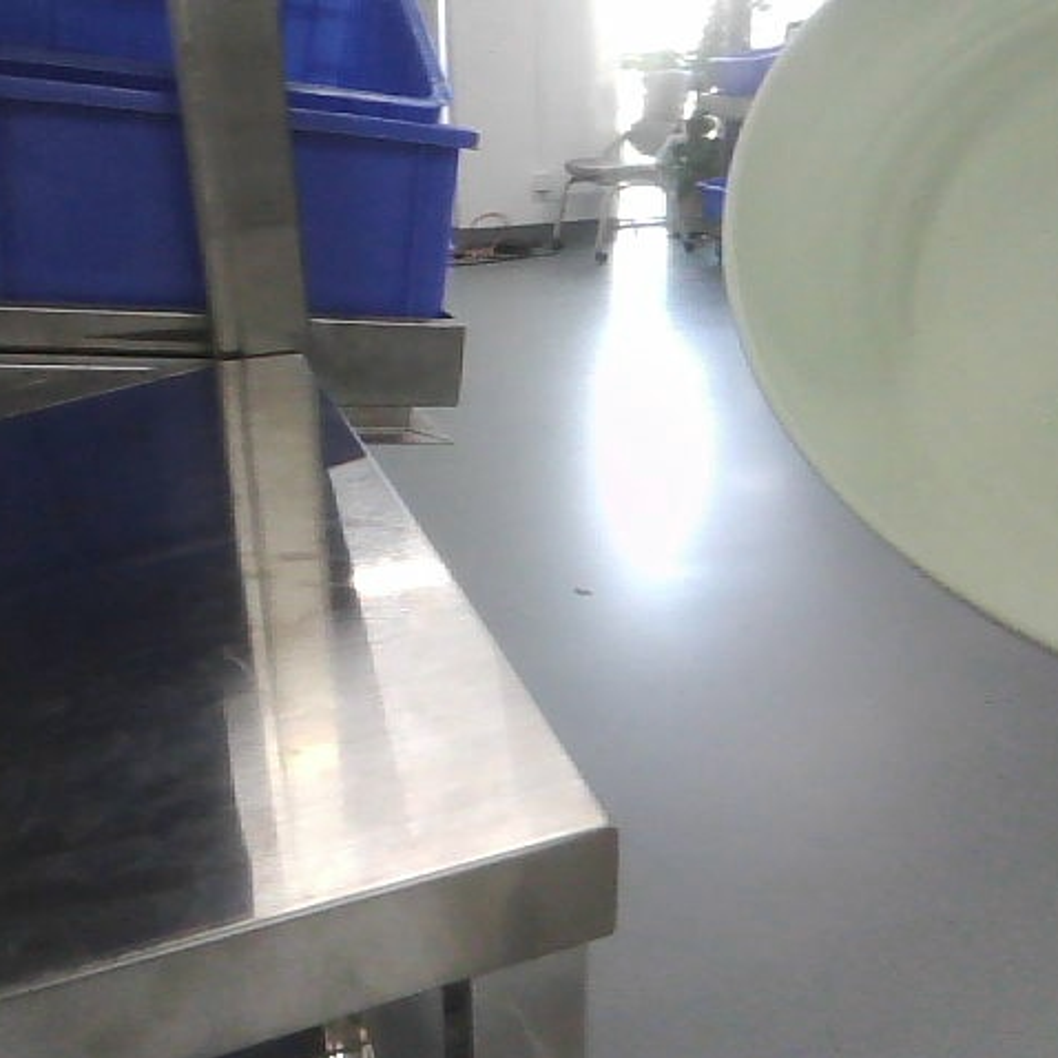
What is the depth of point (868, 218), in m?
0.25
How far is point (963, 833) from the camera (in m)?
1.43
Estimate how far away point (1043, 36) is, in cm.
26.6
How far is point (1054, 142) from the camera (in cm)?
24.8
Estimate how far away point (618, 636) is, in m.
1.95
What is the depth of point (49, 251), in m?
0.77
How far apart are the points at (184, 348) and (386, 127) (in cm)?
22.3
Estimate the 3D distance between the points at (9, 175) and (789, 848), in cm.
117.7
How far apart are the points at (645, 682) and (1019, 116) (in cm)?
160.9
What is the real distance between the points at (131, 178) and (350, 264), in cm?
16.6
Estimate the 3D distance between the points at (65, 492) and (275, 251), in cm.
25.7
